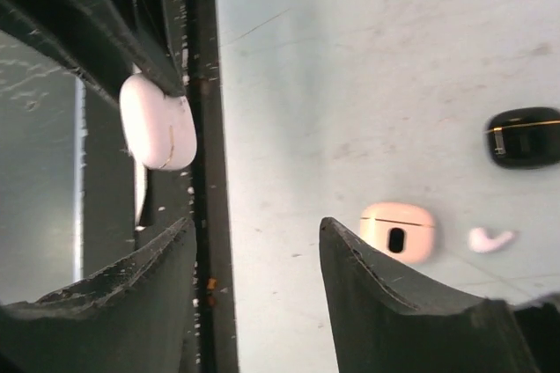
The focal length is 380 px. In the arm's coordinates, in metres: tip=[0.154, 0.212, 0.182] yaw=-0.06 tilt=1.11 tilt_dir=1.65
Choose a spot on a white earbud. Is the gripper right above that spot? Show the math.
White earbud: at (483, 245)
Spot straight below the gripper: (313, 242)
Offset right in the image ≈ 0.125 m
Offset up in the image ≈ -0.004 m
Image right, in the arm's axes = (cos(yaw), sin(yaw)) = (cos(-0.06), sin(-0.06)) = (0.998, -0.060)
Image up, in the arm's axes = (-sin(yaw), cos(yaw)) = (0.060, 0.998)
Move = offset right * image right + offset up * image up = 0.125 * (0.998, -0.060) + (-0.004) * (0.060, 0.998) = (0.125, -0.011) m
Goal = tip + move = (0.154, 0.212) + (0.125, -0.011) = (0.279, 0.201) m
Distance to move = sqrt(0.125^2 + (-0.011)^2) = 0.125 m
Lined up (within 0.02 m)? 0.125 >= 0.02, so no
